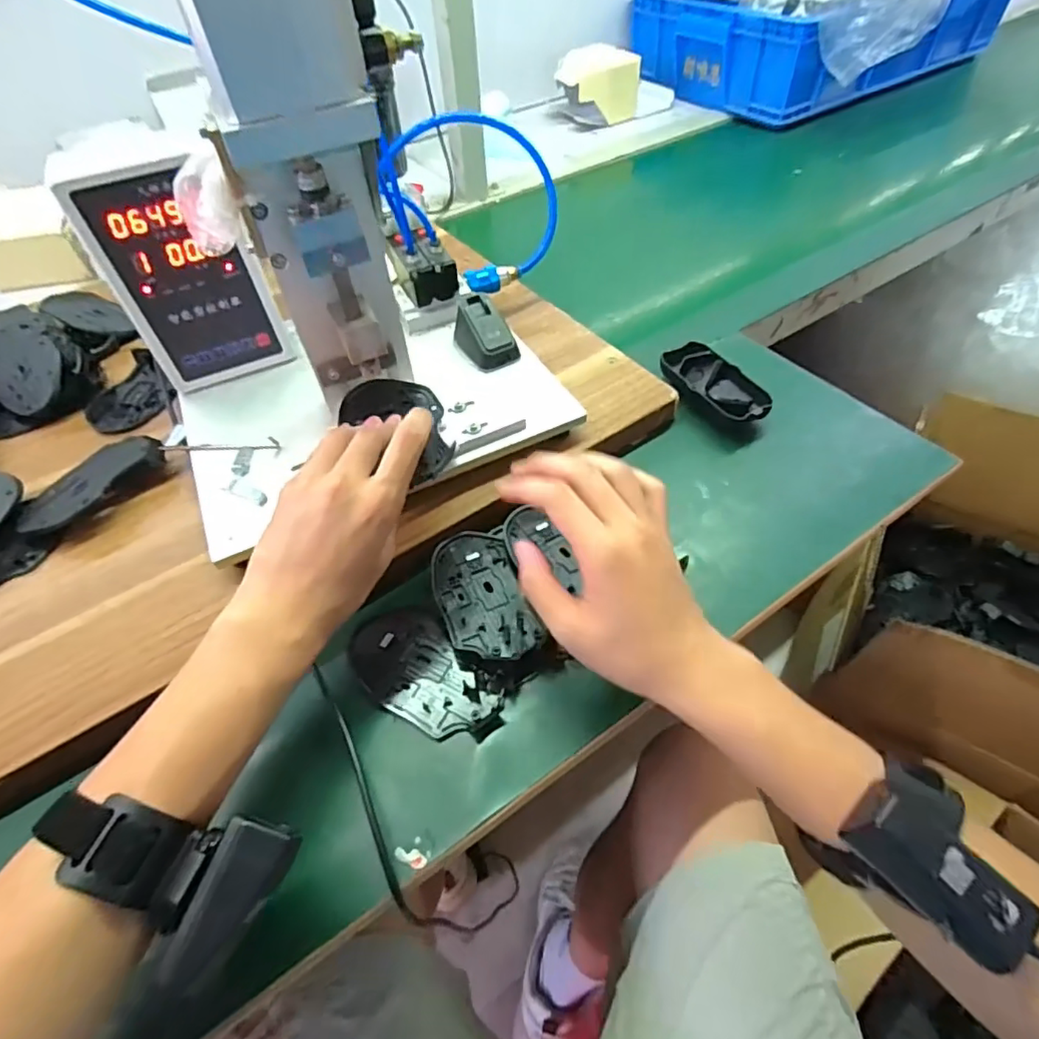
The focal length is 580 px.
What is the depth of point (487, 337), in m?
0.504
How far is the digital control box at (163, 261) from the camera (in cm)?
46.7
